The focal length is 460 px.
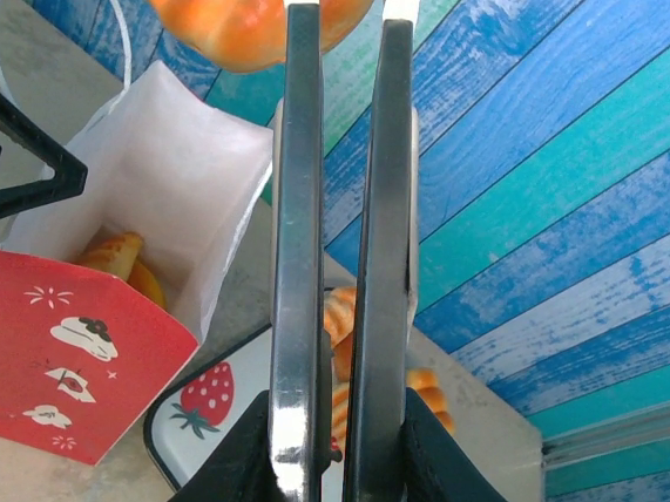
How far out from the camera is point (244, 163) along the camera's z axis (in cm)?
38.7

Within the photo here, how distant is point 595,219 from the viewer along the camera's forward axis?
590 millimetres

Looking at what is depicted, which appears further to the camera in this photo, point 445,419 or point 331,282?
point 331,282

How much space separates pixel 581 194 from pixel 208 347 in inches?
19.50

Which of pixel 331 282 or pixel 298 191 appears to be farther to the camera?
pixel 331 282

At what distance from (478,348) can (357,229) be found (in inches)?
11.50

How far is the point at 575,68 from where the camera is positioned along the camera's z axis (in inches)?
19.90

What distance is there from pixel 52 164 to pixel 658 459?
85.8cm

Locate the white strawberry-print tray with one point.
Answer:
(236, 377)

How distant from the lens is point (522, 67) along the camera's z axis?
0.52 m

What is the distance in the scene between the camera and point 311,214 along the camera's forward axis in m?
0.09

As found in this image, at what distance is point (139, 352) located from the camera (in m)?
0.26

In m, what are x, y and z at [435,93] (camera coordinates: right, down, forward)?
(0.124, -0.195, 0.569)

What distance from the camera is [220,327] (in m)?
0.55

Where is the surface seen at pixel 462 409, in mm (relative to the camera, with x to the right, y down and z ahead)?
(203, 253, 728)

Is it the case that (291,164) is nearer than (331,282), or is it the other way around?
(291,164)

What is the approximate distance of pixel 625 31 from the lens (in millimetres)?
473

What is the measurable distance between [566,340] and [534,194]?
258 millimetres
